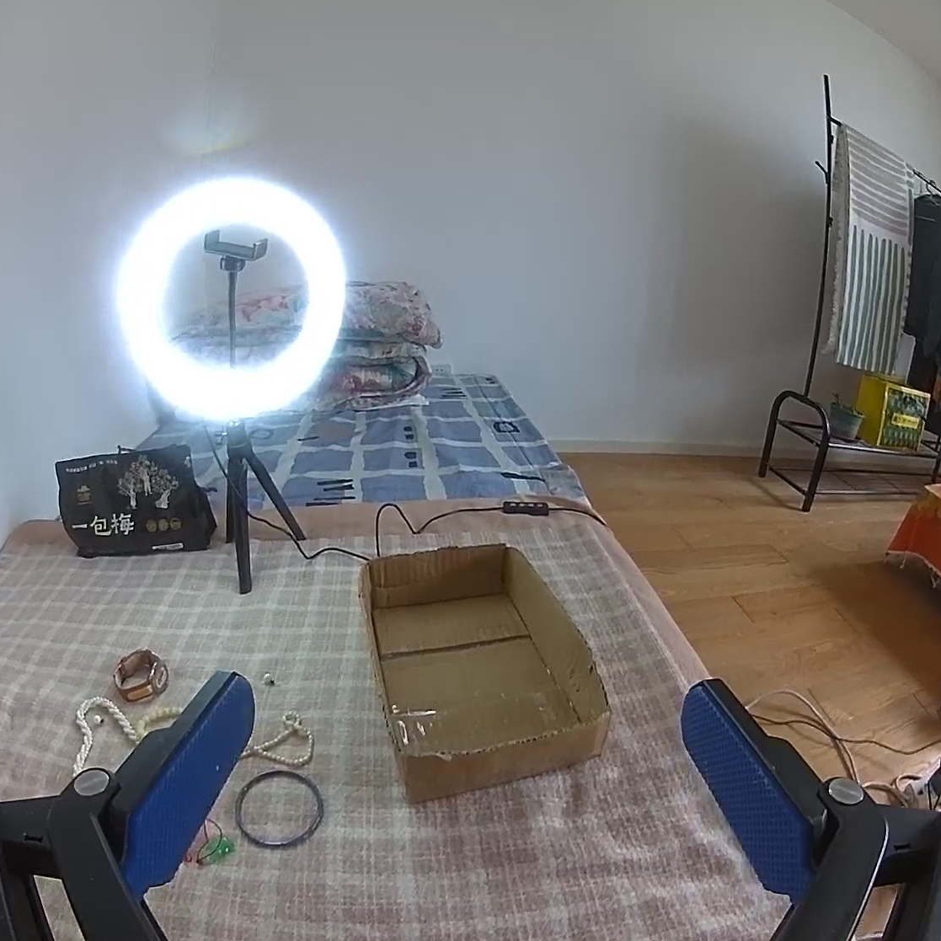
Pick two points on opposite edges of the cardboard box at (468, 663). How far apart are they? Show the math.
Actual size ≈ 18.7 cm
Opposite edges: (381, 685), (582, 635)
Size in the image = √((582 − 381)² + (685 − 635)²) = 207 px
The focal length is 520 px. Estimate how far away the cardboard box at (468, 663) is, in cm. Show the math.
Depth = focal length × actual size ÷ size in the image = 520 × 18.7 ÷ 207 = 47.0 cm
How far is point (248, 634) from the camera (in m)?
0.511
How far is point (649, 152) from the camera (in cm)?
142.8
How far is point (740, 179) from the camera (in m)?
1.471
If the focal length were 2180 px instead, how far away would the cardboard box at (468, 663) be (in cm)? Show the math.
Depth = focal length × actual size ÷ size in the image = 2180 × 18.7 ÷ 207 = 196.9 cm
